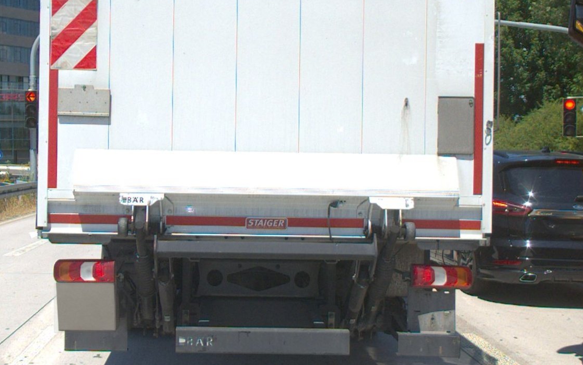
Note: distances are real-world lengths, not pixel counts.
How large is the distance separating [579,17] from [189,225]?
9.73ft

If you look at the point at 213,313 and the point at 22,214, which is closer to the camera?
the point at 213,313

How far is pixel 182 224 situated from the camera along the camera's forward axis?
15.1 ft

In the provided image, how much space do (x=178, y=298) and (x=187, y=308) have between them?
0.25 m

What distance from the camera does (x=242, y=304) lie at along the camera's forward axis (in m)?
5.22

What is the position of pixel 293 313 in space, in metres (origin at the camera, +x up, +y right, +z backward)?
(-0.74, 0.01, -5.04)

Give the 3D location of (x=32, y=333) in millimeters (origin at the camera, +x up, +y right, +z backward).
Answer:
(-1253, -2253, -7241)

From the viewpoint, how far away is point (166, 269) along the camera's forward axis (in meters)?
6.85

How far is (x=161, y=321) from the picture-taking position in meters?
5.06

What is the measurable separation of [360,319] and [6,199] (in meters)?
18.8

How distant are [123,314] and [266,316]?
2.90 ft

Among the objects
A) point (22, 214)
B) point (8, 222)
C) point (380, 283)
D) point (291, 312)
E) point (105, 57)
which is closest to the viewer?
point (105, 57)

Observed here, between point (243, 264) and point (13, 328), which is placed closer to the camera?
point (243, 264)

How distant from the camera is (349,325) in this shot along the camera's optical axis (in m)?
4.90

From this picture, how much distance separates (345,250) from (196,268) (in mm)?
2345

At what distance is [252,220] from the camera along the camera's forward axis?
15.3 ft

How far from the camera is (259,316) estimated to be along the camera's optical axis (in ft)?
17.3

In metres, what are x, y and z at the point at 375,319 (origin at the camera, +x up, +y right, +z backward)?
(-0.78, 0.50, -5.15)

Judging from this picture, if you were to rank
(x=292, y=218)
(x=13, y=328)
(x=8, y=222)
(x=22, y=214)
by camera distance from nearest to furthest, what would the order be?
(x=292, y=218) < (x=13, y=328) < (x=8, y=222) < (x=22, y=214)

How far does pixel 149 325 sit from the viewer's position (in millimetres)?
5074

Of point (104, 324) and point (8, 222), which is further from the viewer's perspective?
point (8, 222)

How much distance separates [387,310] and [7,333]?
3.58 meters

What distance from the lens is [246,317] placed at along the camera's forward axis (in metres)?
5.27
